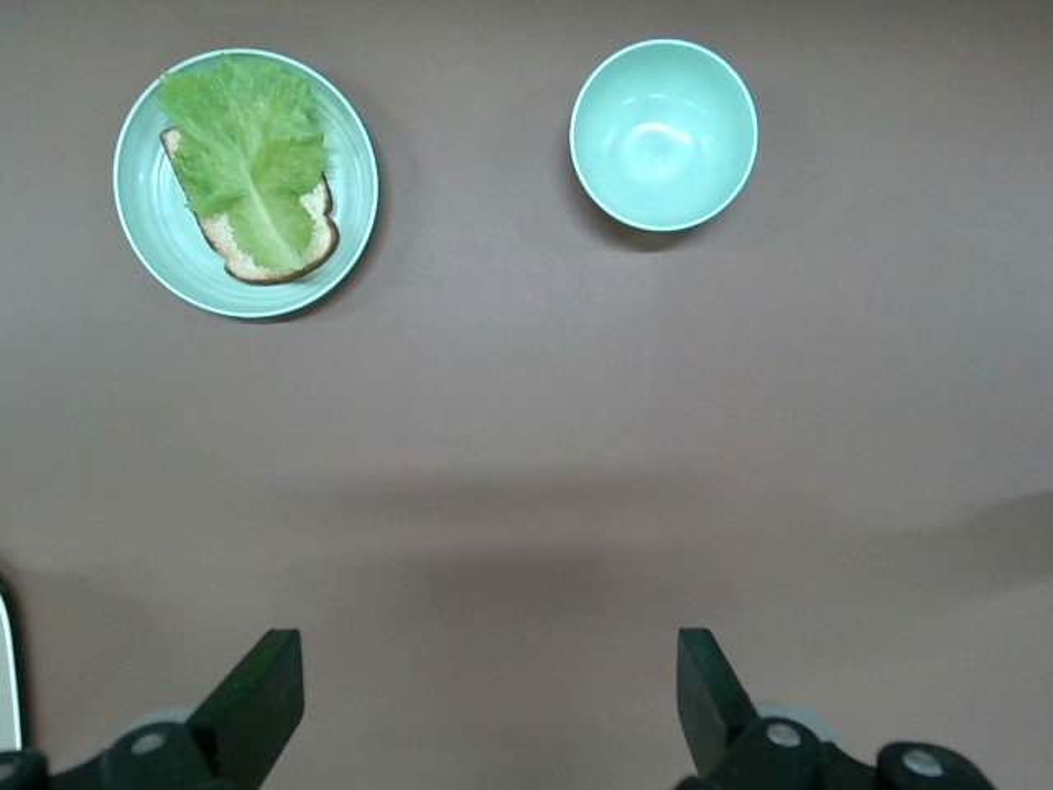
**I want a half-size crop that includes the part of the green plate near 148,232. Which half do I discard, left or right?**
Right

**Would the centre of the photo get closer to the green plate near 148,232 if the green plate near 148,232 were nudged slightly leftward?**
No

